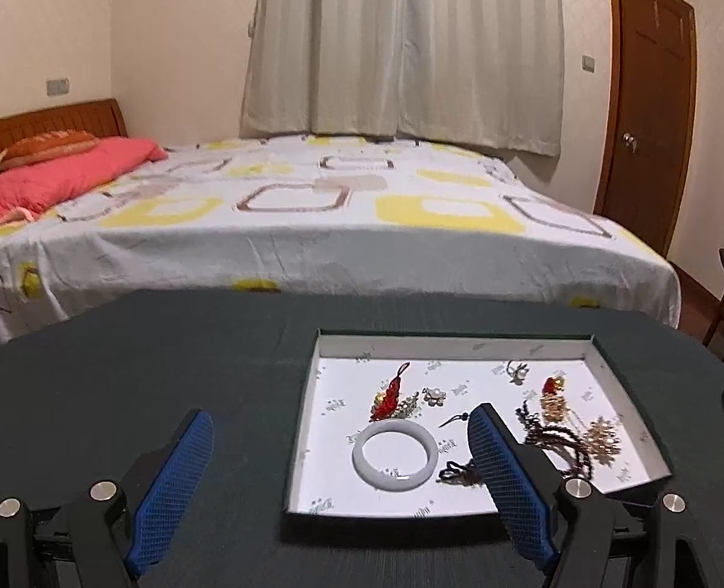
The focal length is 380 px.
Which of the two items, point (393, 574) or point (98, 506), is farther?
point (393, 574)

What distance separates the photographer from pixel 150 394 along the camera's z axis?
335mm

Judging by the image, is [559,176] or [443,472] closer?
[443,472]

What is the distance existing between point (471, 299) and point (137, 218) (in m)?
0.645

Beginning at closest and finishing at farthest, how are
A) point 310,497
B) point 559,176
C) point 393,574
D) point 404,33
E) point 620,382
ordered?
point 393,574 → point 310,497 → point 620,382 → point 404,33 → point 559,176

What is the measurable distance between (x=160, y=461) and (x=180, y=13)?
2.302 meters

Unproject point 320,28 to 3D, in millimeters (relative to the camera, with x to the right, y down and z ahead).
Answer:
(-176, -1279, 1463)

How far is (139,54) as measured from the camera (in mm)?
1534

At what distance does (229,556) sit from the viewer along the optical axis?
0.648 ft

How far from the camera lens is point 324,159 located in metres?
1.189

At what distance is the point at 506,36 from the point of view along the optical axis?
57.63 inches

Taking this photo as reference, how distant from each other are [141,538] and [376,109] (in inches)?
73.74

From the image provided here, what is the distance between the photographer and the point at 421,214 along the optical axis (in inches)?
24.75

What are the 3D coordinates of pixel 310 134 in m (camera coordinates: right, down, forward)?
(-0.253, -0.811, 1.772)

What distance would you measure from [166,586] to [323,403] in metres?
0.215

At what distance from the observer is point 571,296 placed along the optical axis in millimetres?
580

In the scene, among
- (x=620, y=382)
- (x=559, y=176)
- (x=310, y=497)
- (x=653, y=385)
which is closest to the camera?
(x=310, y=497)

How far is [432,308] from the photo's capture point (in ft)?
1.759

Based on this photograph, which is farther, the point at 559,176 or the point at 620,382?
the point at 559,176

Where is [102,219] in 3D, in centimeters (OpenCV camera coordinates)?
(-55.9, -17.0, 66.2)

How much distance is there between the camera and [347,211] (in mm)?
644

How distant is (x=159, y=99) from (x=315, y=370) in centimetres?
207.9
